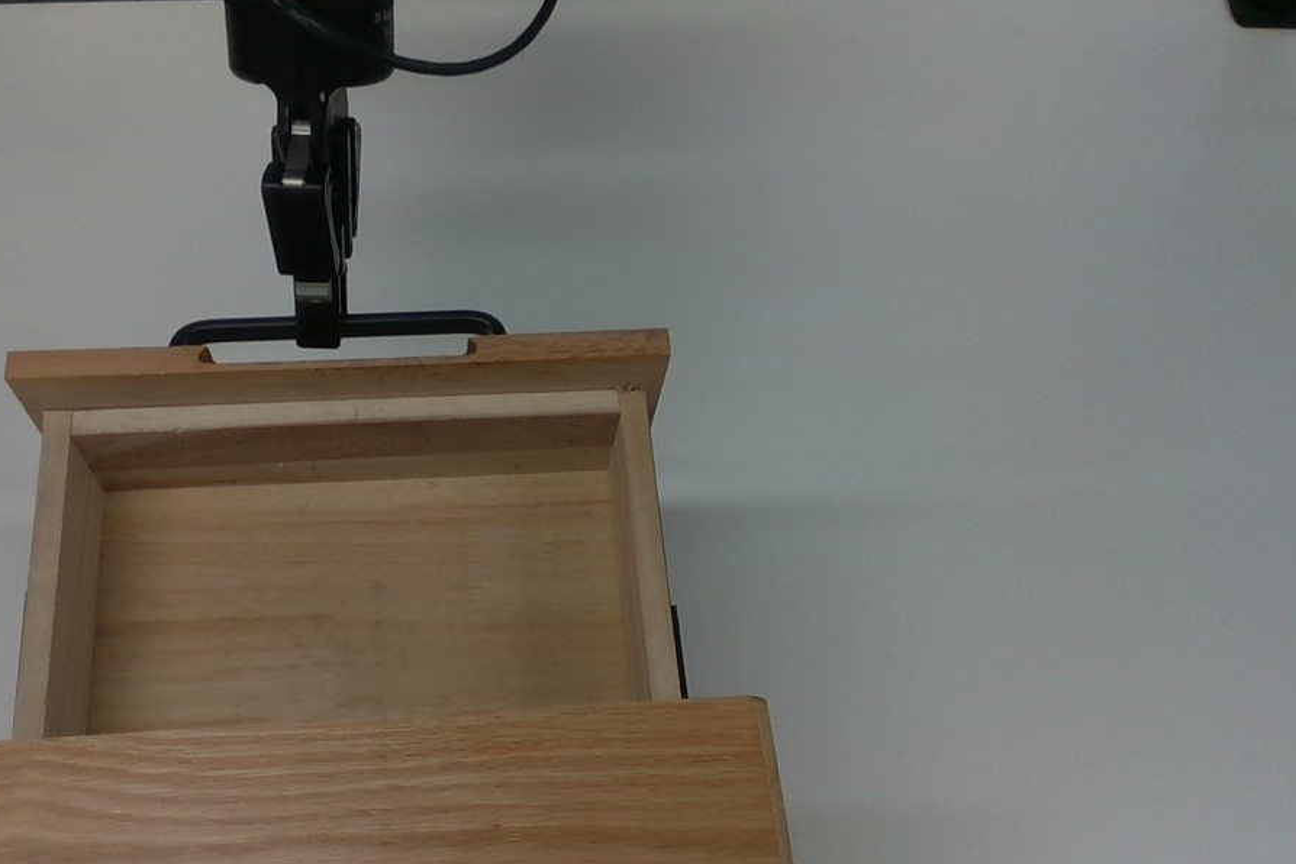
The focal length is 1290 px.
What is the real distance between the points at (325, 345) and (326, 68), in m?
0.136
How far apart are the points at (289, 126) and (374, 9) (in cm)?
6.2
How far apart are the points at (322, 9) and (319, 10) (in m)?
0.001
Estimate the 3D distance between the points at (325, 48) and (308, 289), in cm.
11.3
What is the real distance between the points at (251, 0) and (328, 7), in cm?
3.4
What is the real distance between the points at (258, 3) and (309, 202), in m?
0.086
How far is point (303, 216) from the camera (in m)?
0.568
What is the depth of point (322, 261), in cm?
58.7
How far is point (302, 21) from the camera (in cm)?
54.7
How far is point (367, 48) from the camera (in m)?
0.563
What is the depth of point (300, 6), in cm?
54.5
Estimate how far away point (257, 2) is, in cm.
54.8
